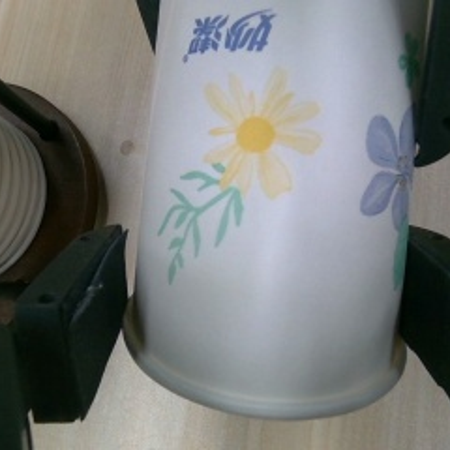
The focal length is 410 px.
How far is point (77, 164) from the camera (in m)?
0.161
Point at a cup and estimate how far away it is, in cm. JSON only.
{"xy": [259, 323], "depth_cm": 6.2}
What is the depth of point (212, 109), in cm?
6.2
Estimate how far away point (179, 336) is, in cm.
6.8
